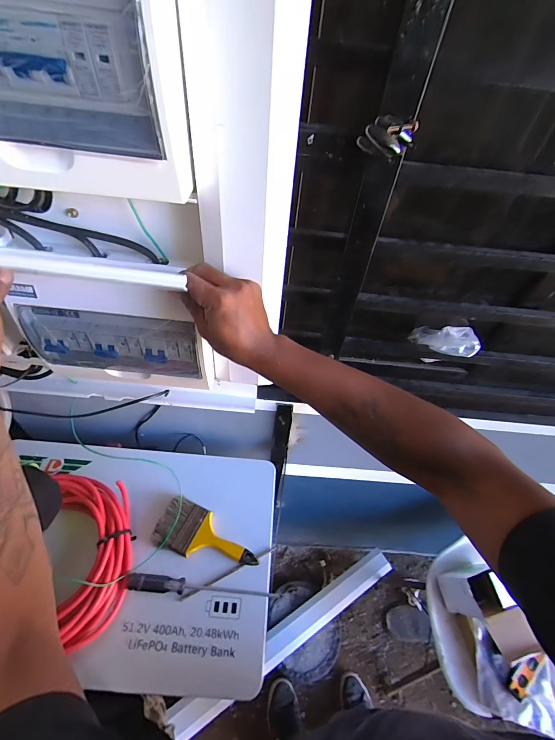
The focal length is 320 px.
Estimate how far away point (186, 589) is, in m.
0.595
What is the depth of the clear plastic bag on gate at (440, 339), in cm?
60.4
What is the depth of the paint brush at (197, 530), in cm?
65.9
